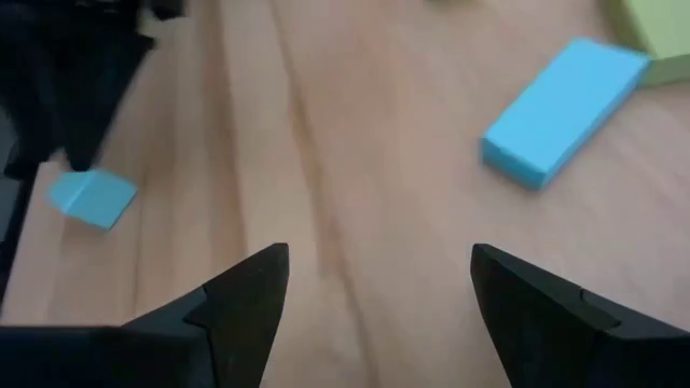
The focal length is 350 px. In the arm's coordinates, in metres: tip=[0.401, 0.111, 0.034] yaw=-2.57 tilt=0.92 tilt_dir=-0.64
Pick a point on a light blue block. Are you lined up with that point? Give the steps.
Light blue block: pixel (585, 84)
Spot straight below the gripper: (412, 282)
Offset right in the image ≈ 0.077 m
Offset up in the image ≈ 0.067 m
Image right, in the arm's axes = (cos(yaw), sin(yaw)) = (cos(-2.57), sin(-2.57)) = (-0.841, -0.541)
Image up, in the arm's axes = (-sin(yaw), cos(yaw)) = (0.541, -0.841)
Move = offset right × image right + offset up × image up = 0.077 × (-0.841, -0.541) + 0.067 × (0.541, -0.841) = (-0.029, -0.098) m
Goal = tip + move = (0.401, 0.111) + (-0.029, -0.098) = (0.372, 0.013) m
Distance to move = √((-0.029)² + (-0.098)²) = 0.102 m
Lined up (within 0.02 m)? 0.102 ≥ 0.02, so no
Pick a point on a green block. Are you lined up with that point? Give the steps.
Green block: pixel (650, 22)
Spot straight below the gripper: (412, 282)
Offset right in the image ≈ 0.105 m
Offset up in the image ≈ 0.089 m
Image right, in the arm's axes = (cos(yaw), sin(yaw)) = (cos(-2.57), sin(-2.57)) = (-0.841, -0.541)
Image up, in the arm's axes = (-sin(yaw), cos(yaw)) = (0.541, -0.841)
Move = offset right × image right + offset up × image up = 0.105 × (-0.841, -0.541) + 0.089 × (0.541, -0.841) = (-0.040, -0.132) m
Goal = tip + move = (0.401, 0.111) + (-0.040, -0.132) = (0.361, -0.021) m
Distance to move = √((-0.040)² + (-0.132)²) = 0.138 m
Lined up (within 0.02 m)? 0.138 ≥ 0.02, so no
